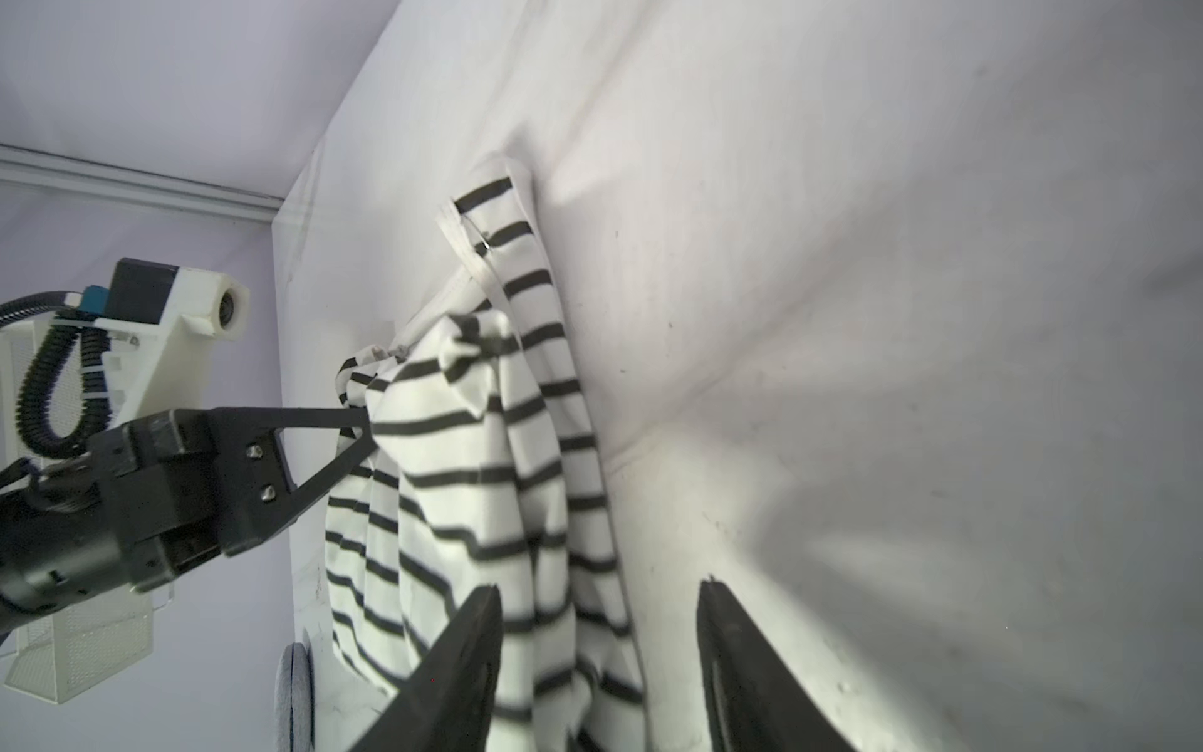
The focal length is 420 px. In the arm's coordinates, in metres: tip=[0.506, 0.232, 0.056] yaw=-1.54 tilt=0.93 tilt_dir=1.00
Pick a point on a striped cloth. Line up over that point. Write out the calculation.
Striped cloth: at (524, 502)
Where the gripper would land: (682, 557)
Offset right in the image ≈ -0.035 m
Offset up in the image ≈ 0.013 m
Image right, in the arm's axes = (cos(yaw), sin(yaw)) = (cos(-1.54), sin(-1.54)) = (0.031, -1.000)
Image up, in the arm's axes = (-sin(yaw), cos(yaw)) = (1.000, 0.031)
Move = offset right * image right + offset up * image up = -0.035 * (0.031, -1.000) + 0.013 * (1.000, 0.031) = (0.012, 0.035) m
Goal = tip + move = (0.506, 0.232) + (0.012, 0.035) = (0.518, 0.267) m
Distance to move = sqrt(0.012^2 + 0.035^2) = 0.037 m
Already lined up (within 0.02 m)? 0.037 >= 0.02, so no
